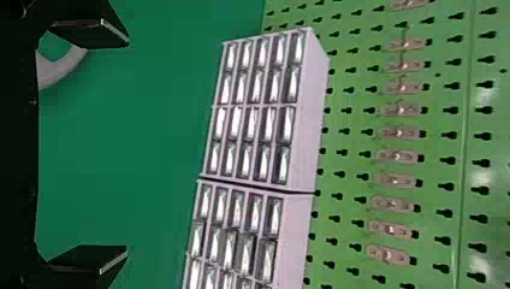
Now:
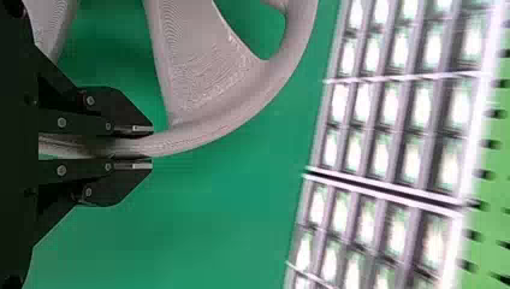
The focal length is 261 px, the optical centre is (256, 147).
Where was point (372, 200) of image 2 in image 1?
[240, 193]
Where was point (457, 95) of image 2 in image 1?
[287, 119]
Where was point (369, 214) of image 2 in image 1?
[238, 204]
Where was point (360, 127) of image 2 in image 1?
[233, 141]
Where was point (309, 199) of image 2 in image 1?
[200, 197]
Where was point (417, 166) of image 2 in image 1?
[266, 167]
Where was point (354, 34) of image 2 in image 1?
[230, 72]
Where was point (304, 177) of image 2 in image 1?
[198, 182]
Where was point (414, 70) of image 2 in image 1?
[265, 101]
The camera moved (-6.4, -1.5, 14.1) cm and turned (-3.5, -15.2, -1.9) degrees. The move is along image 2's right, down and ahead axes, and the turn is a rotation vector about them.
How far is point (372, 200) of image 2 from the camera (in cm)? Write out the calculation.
In image 1: (240, 193)
Lens distortion: small
Without the rotation = (240, 193) rotated by (3.5, 15.2, 1.9) degrees = (309, 178)
Shift in x = 309 - 372 = -63 px
Pixels from centre = 309 - 256 = 53 px
Depth = (focal length * move right - pixels from centre * move ahead) / shift = (261 * (-6.4) - 53 * 14.1) / (-63) = (-1670.4 - 747.3) / (-63) = -2417.7 / (-63) = 38.4 cm
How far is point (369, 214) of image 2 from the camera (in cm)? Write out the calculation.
In image 1: (238, 204)
Lens distortion: small
Without the rotation = (238, 204) rotated by (3.5, 15.2, 1.9) degrees = (306, 189)
Shift in x = 306 - 369 = -63 px
Pixels from centre = 306 - 256 = 50 px
Depth = (focal length * move right - pixels from centre * move ahead) / shift = (261 * (-6.4) - 50 * 14.1) / (-63) = (-1670.4 - 705) / (-63) = -2375.4 / (-63) = 37.7 cm
